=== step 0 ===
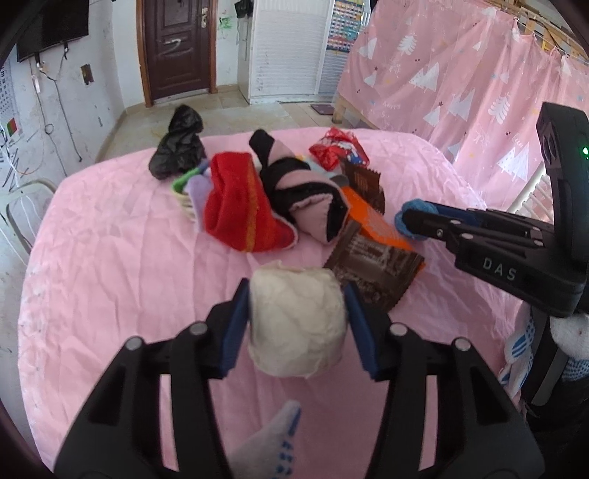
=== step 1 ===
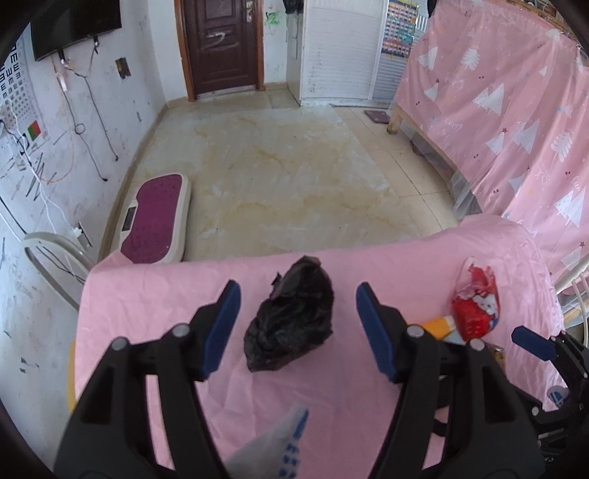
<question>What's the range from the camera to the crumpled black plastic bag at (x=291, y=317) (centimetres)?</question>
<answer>11.4 cm</answer>
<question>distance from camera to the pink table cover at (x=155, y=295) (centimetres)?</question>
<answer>15.3 cm</answer>
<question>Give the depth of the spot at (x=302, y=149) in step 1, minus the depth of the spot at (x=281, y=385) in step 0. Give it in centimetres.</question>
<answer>142.2 cm</answer>
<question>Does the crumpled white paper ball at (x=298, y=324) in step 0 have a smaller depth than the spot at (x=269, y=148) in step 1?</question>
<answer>yes</answer>
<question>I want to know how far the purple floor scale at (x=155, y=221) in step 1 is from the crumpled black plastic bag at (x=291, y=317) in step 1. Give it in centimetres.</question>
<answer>110.4 cm</answer>
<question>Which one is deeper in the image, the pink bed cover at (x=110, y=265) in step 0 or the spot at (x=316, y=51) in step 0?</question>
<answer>the spot at (x=316, y=51) in step 0</answer>
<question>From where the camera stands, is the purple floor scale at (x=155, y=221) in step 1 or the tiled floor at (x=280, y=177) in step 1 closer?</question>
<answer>the purple floor scale</answer>
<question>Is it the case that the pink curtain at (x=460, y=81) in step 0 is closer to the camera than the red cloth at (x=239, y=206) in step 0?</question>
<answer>no</answer>
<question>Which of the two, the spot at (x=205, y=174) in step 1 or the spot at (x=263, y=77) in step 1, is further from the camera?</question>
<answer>the spot at (x=263, y=77) in step 1</answer>
